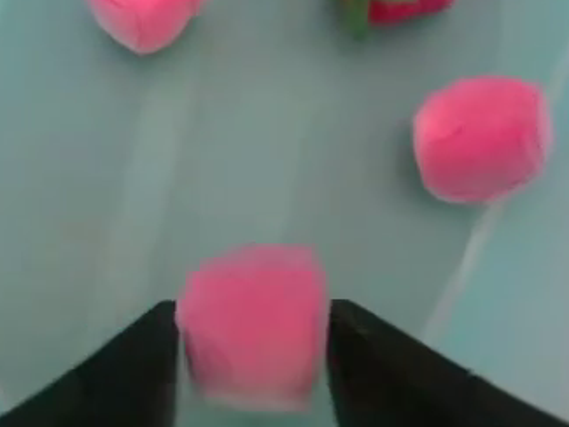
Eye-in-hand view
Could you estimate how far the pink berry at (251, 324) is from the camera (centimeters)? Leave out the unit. 10.5
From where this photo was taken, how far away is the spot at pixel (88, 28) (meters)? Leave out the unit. 0.160
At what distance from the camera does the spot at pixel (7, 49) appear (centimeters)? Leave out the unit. 15.5
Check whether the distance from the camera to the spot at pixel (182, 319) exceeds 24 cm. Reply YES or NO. NO
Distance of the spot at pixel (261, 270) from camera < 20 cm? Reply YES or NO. YES
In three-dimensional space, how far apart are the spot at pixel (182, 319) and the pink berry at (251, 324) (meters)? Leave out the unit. 0.013
